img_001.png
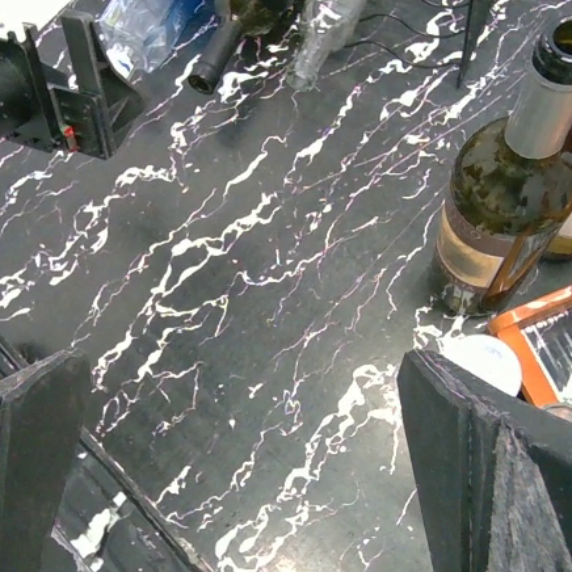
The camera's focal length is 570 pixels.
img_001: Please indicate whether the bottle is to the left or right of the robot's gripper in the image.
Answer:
Right
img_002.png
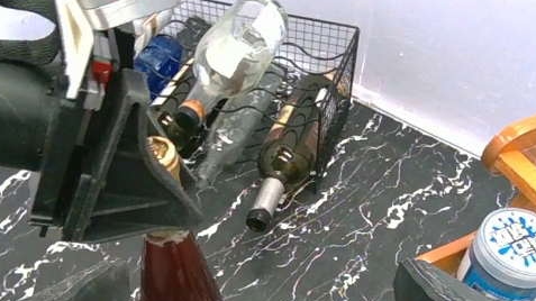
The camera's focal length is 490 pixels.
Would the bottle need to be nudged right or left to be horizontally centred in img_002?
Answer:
Right
